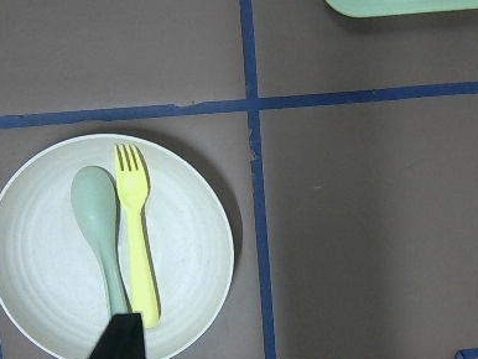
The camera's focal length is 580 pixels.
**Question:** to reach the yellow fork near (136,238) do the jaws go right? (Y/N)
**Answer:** N.

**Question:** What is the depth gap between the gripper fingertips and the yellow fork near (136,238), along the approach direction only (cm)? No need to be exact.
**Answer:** 32

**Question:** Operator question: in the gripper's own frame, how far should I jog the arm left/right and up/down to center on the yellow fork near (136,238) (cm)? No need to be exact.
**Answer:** 14 left, 7 down

